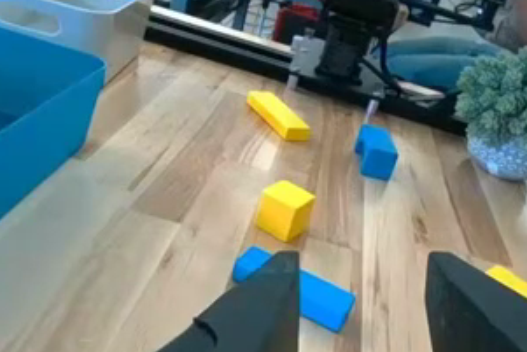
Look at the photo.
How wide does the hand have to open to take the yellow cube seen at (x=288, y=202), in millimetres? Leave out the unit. 37
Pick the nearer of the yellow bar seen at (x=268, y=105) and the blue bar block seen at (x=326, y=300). blue bar block
